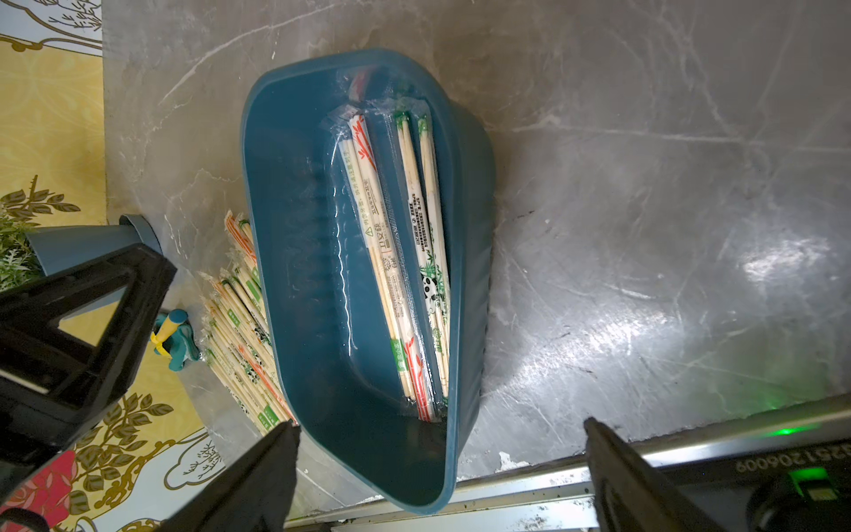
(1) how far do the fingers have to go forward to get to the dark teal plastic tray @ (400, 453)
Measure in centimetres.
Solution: 8.1
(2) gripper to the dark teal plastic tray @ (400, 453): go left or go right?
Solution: left
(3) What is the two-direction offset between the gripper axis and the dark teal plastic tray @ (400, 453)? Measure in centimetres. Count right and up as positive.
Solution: [-2.4, -13.1]
